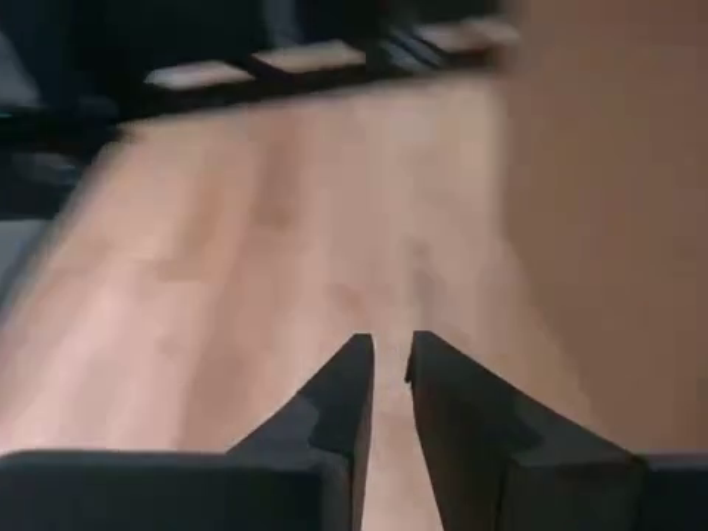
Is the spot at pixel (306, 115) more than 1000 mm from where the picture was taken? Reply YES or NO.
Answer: NO.
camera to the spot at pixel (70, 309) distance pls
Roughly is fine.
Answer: 420 mm.
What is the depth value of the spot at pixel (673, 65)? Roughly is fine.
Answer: 187 mm.
